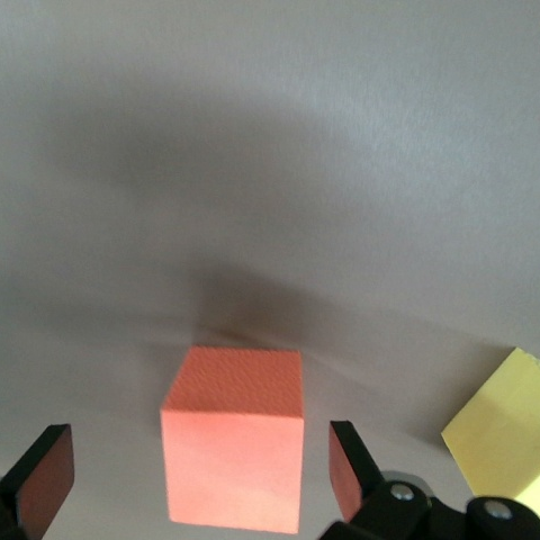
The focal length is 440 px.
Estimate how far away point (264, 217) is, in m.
0.212
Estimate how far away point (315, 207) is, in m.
0.207
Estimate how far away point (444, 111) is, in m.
0.189
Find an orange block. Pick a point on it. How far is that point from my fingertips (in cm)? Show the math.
Where the fingertips would meet: at (201, 430), depth ≈ 16.4 cm
Orange block: at (234, 433), depth ≈ 19.1 cm
Ahead = object depth − fingertip depth = 19.1 − 16.4 = 2.7 cm
Right of the fingertips ≈ 1.3 cm
Down from the fingertips ≈ 1.1 cm
Straight-line distance = √(ahead² + right² + down²) = √(2.7² + 1.3² + 1.1²) = 3.2 cm
